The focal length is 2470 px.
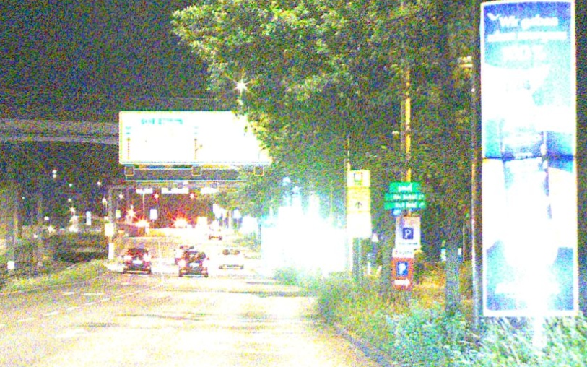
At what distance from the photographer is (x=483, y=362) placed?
2528cm

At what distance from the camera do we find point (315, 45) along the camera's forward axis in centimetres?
5127

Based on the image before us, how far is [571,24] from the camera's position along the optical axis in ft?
88.2

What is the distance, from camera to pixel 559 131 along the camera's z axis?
26809 millimetres

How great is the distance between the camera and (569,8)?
2691 cm

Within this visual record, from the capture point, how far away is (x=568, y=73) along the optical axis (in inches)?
1057
